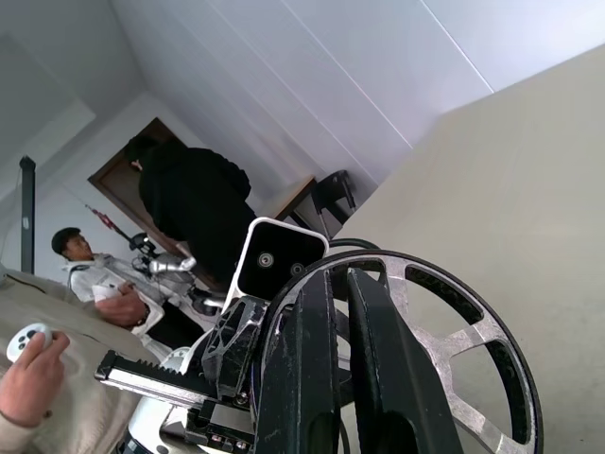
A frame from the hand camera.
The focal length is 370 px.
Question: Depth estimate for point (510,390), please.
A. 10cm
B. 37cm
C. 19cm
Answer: A

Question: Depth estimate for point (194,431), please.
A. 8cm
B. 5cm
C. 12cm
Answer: C

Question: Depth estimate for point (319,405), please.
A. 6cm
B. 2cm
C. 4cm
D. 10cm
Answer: A

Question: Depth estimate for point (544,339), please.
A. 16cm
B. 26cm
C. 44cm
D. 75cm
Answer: B

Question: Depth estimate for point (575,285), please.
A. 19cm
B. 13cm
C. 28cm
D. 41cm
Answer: C

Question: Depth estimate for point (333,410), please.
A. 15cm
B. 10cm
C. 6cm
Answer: C

